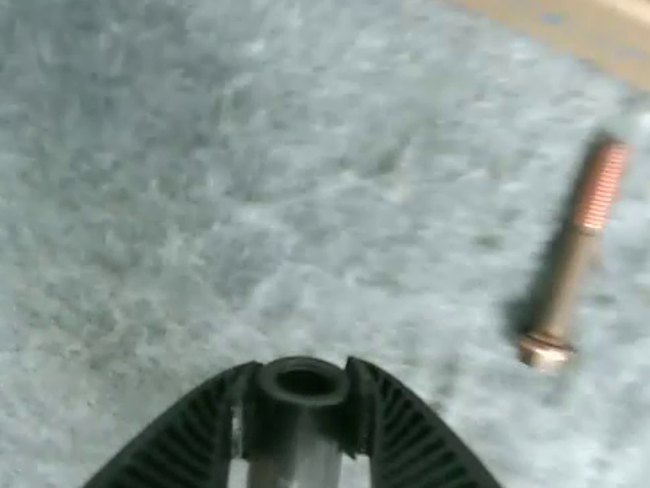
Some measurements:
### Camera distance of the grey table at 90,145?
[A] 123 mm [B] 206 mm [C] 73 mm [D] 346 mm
B

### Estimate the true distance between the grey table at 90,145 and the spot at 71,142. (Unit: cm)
0.6 cm

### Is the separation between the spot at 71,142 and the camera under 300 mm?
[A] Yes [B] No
A

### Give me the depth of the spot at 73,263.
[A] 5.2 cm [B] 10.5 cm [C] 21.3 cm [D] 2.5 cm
C

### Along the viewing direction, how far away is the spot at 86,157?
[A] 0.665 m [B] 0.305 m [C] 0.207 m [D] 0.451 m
C

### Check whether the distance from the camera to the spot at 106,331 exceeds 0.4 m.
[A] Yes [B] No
B

